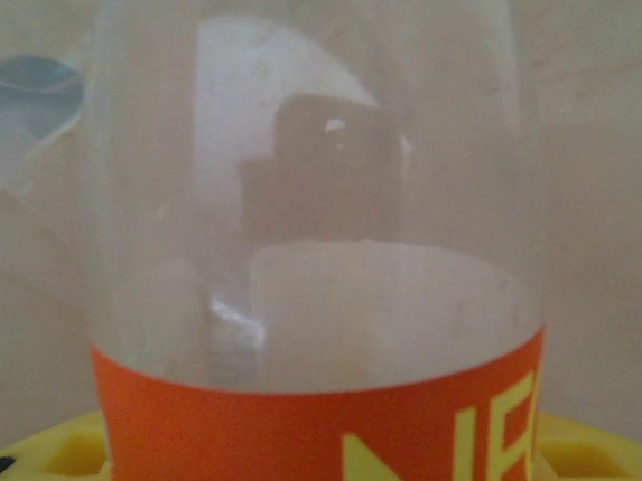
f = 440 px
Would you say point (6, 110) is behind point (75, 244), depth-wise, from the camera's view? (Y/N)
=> N
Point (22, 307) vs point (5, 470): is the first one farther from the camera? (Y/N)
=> Y
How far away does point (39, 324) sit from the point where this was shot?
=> ~16.1 cm
